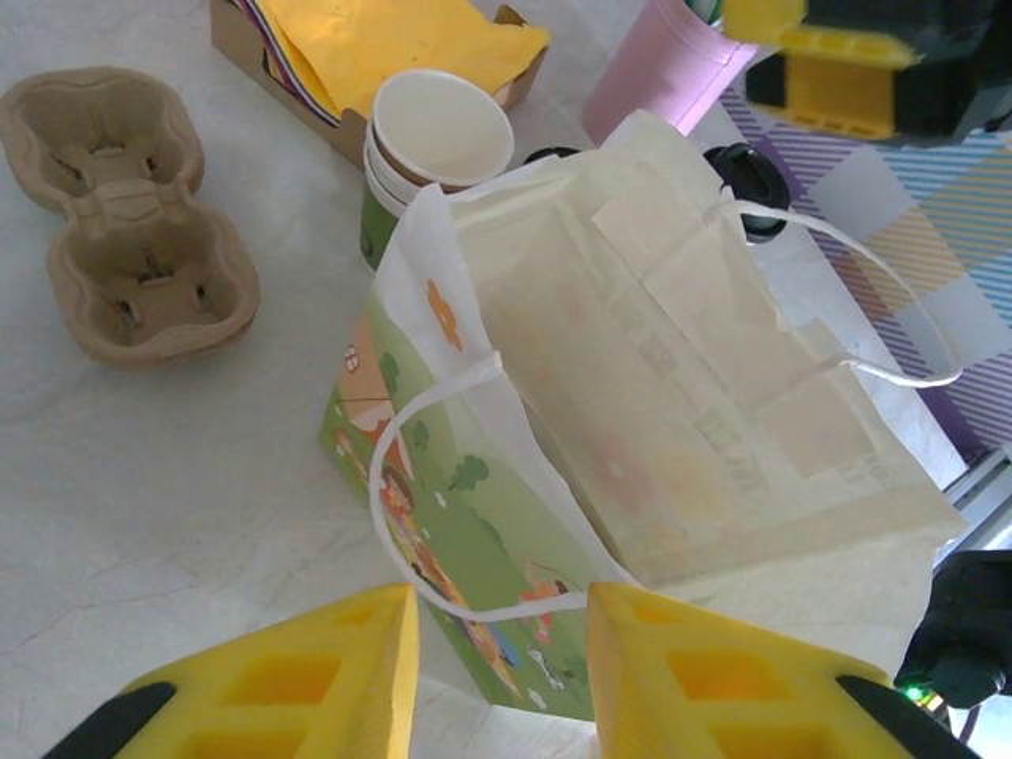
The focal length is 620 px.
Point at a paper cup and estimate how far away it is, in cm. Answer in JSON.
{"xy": [445, 133], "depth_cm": 37.1}
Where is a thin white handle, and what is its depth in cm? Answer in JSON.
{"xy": [954, 364], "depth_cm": 66.7}
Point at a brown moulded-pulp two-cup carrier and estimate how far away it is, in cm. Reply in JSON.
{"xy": [152, 275], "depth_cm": 40.8}
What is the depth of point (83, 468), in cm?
36.5
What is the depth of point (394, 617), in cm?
7.7
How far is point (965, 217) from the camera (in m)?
0.619
